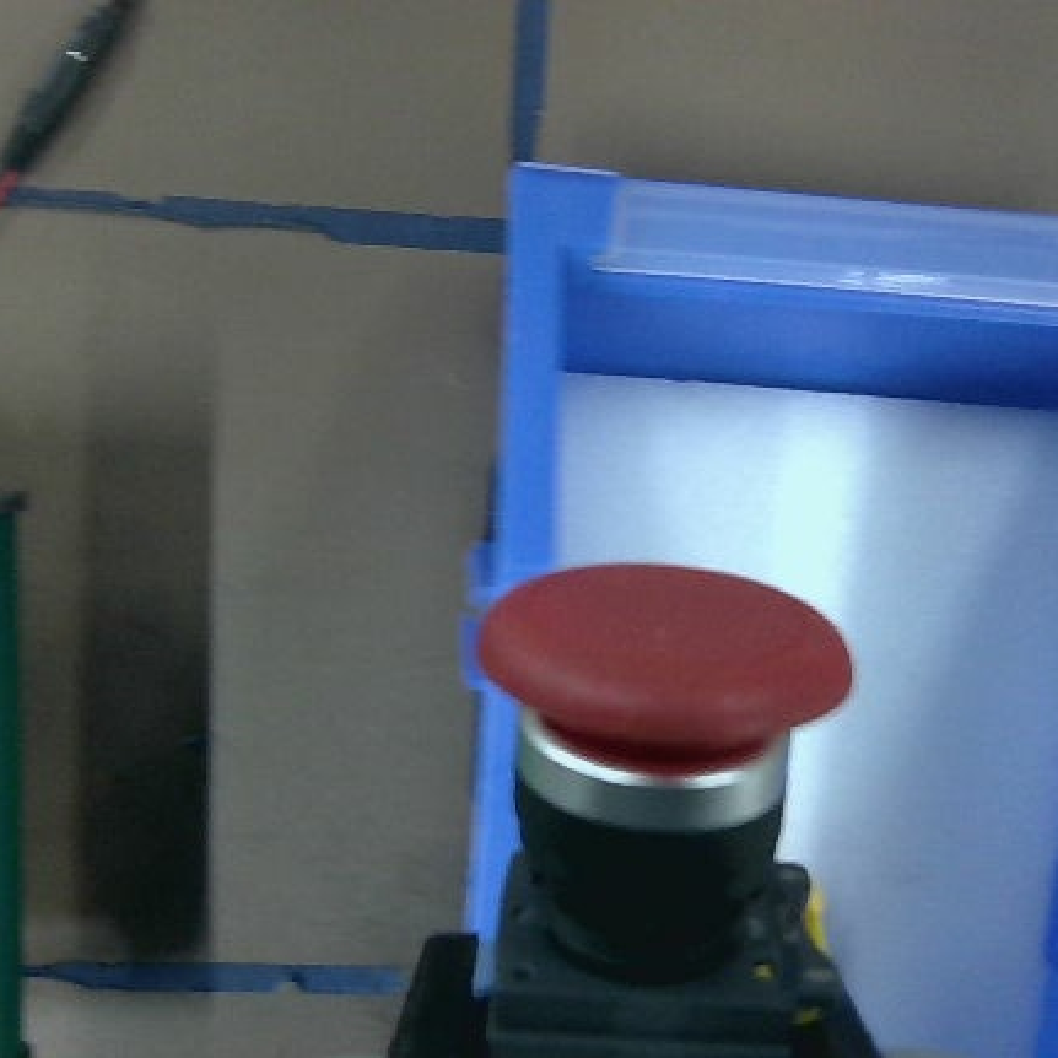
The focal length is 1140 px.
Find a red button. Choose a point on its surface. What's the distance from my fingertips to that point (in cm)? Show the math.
Where the fingertips would meet: at (616, 1000), depth ~ 16.0 cm
Red button: at (656, 664), depth ~ 13.1 cm
Forward = object depth - fingertip depth = 13.1 - 16.0 = -2.9 cm
Right of the fingertips ~ 0.2 cm
Down from the fingertips ~ -4.9 cm
Total distance = sqrt(forward**2 + right**2 + down**2) = sqrt((-2.9)**2 + 0.2**2 + (-4.9)**2) = 5.7 cm
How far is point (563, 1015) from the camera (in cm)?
13.3
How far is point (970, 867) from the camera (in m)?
0.364
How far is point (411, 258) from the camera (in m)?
0.346
